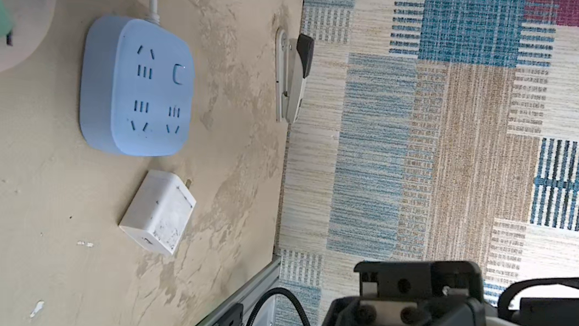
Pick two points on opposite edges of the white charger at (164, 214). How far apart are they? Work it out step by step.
Actual size ≈ 5.4 cm
Endpoints: (133, 198), (186, 225)
Apparent size = √((186 − 133)² + (225 − 198)²) = 59 px
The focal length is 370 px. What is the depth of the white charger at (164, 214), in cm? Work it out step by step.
Distance = focal length × actual size / apparent size = 370 × 5.4 / 59 = 33.9 cm
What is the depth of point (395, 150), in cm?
77.3
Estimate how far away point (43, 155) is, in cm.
24.6
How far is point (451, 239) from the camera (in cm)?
76.2
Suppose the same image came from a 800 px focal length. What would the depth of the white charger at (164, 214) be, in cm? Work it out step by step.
Distance = focal length × actual size / apparent size = 800 × 5.4 / 59 = 73.2 cm
